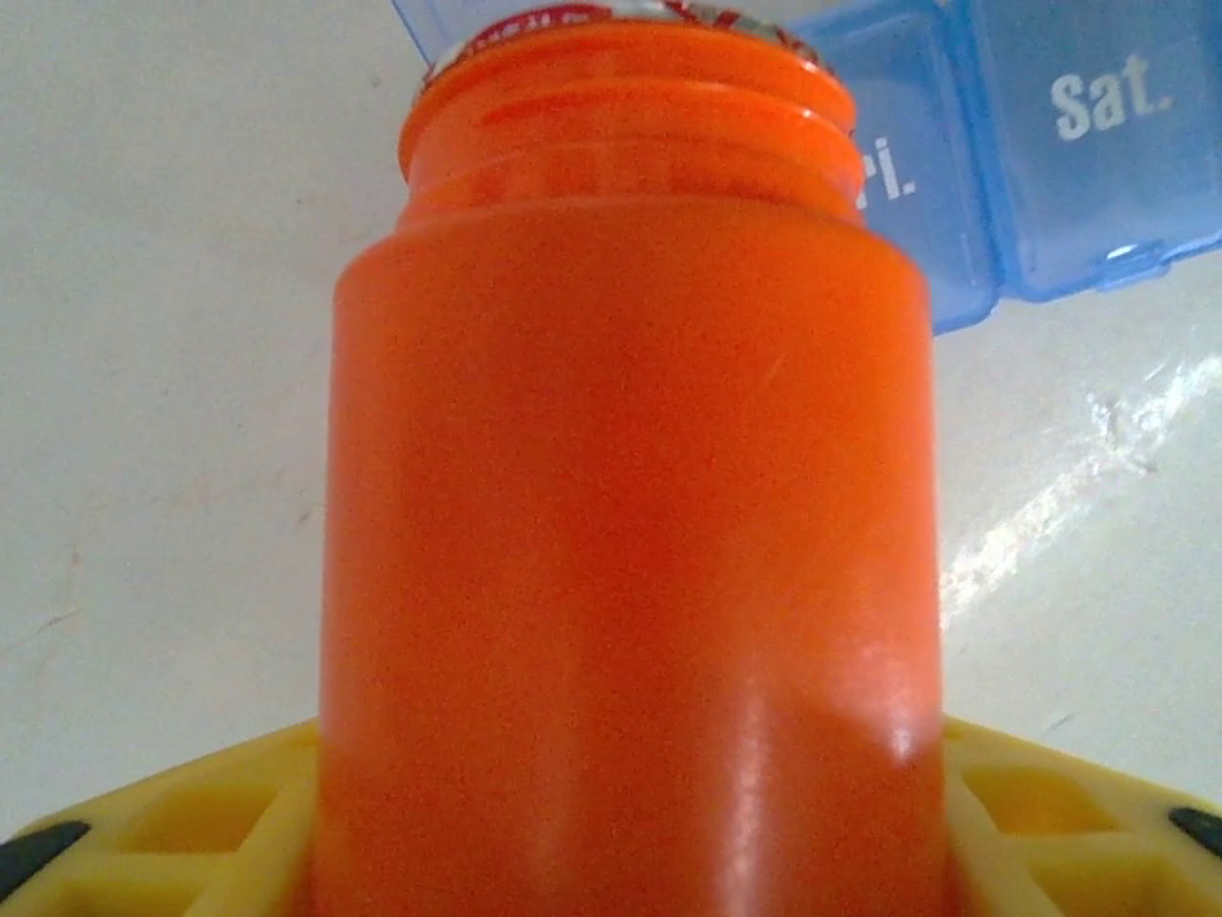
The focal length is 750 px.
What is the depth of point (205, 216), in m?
0.115
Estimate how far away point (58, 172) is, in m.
0.115
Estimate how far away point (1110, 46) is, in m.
0.083
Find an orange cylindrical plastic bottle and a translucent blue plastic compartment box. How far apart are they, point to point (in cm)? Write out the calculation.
Orange cylindrical plastic bottle: at (631, 621), depth ≈ 5.4 cm
Translucent blue plastic compartment box: at (1041, 134), depth ≈ 8.5 cm
Difference in the image plane ≈ 6.9 cm
Depth difference = 8.5 - 5.4 = 3.1 cm
Distance = sqrt(difference in the image plane^2 + depth difference^2) = sqrt(6.9^2 + 3.1^2) = 7.6 cm
